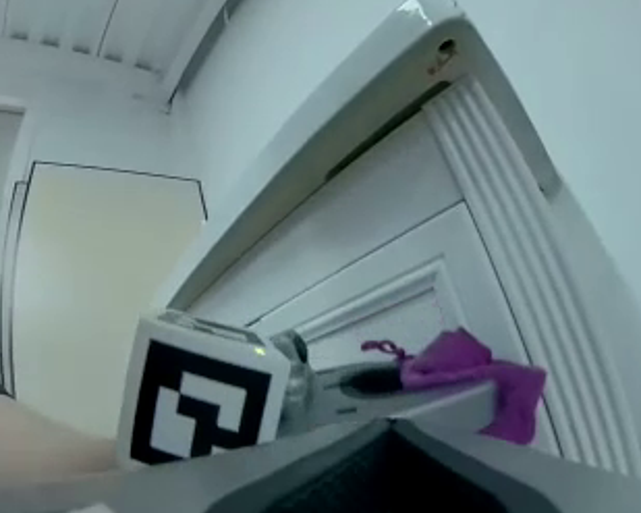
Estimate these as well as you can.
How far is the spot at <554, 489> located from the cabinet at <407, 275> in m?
0.203 m
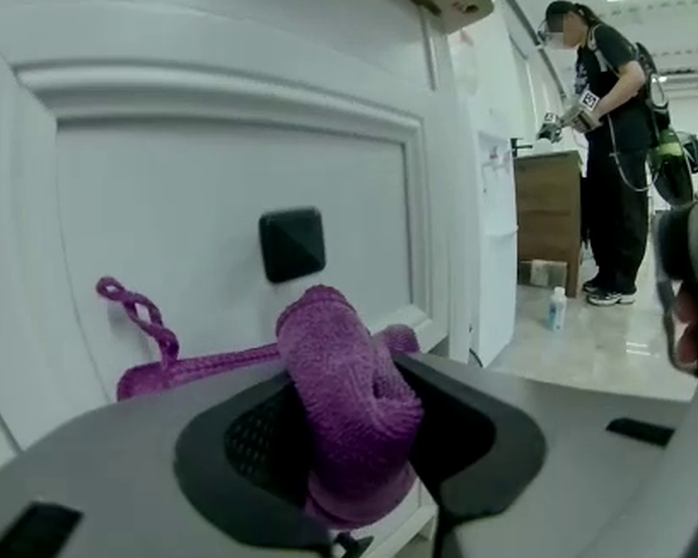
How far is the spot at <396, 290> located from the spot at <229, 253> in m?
0.114 m
